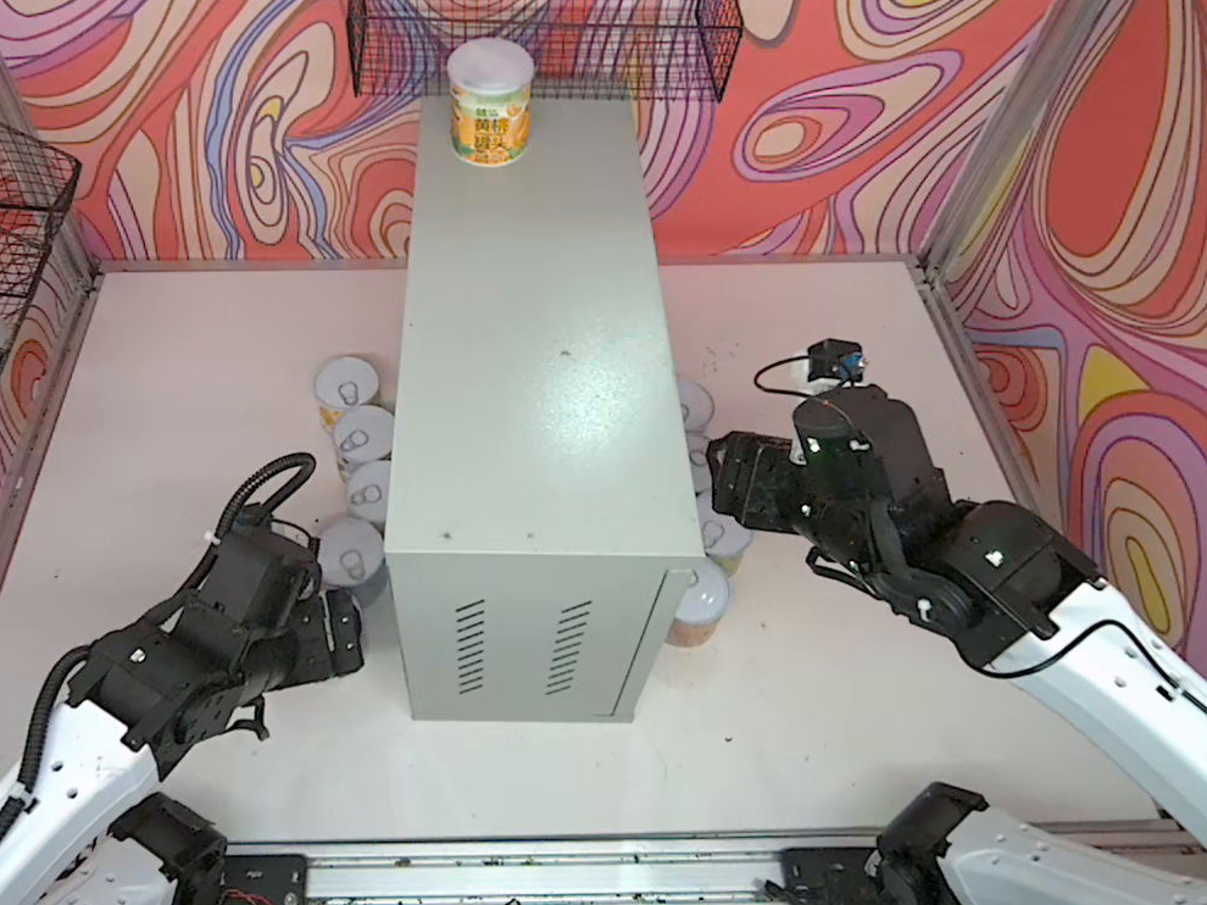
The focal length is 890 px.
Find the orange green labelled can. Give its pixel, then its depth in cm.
(696, 623), 85.2 cm
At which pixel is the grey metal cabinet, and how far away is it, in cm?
(543, 531), 58.8 cm
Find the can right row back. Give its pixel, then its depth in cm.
(697, 409), 101.4 cm
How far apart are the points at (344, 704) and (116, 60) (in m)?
0.75
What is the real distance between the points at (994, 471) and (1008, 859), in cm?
53.8
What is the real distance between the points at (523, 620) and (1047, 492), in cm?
75.4
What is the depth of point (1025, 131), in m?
1.09
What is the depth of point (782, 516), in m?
0.66
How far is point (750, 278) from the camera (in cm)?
126.2
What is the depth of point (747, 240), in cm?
127.2
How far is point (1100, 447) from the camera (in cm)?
96.4
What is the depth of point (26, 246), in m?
0.80
